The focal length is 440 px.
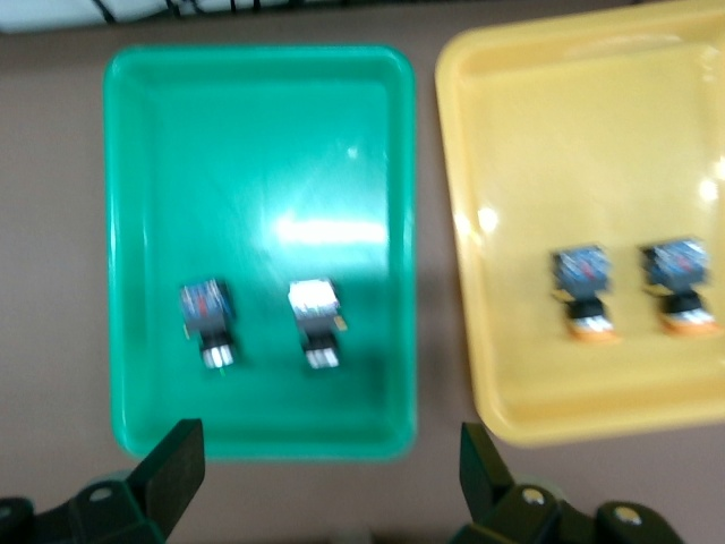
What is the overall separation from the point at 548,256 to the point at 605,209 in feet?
0.208

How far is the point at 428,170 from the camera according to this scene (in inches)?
14.70

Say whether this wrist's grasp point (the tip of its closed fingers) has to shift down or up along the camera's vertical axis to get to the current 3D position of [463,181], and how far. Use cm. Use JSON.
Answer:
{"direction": "up", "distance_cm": 13.2}

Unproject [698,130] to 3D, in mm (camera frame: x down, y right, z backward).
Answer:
(-122, 283, -369)

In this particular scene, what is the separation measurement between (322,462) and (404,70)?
0.339 metres

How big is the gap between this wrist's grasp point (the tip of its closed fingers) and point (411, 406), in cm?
21.0

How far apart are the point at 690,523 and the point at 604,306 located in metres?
0.216

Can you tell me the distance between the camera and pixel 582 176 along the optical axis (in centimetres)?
37.2

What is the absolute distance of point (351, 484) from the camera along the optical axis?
1.270ft

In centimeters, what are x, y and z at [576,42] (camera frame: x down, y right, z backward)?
(-18.5, 16.8, -34.7)

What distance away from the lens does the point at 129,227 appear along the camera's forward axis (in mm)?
367

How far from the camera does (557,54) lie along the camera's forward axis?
14.10 inches

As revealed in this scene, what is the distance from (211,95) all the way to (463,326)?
294mm

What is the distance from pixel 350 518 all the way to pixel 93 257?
0.323 meters

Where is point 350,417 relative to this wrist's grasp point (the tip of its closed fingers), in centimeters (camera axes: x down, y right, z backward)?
(6.6, -0.2, -21.9)

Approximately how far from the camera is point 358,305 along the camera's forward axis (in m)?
0.380

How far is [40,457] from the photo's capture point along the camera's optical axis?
15.31 inches

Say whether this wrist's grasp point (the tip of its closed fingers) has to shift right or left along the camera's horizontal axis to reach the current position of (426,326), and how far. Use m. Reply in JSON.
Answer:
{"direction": "right", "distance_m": 0.064}

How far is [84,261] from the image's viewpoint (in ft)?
1.248

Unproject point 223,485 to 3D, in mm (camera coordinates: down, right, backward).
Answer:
(189, -127, -389)

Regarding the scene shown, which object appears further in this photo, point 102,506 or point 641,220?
point 641,220

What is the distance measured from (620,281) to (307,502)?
0.337 m

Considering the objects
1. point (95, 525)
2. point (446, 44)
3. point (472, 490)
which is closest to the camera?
point (95, 525)

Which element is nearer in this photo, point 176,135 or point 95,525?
point 95,525

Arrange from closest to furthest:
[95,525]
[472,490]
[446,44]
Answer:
[95,525] → [472,490] → [446,44]

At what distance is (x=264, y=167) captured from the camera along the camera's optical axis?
376 millimetres

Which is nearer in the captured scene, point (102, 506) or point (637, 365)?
point (102, 506)
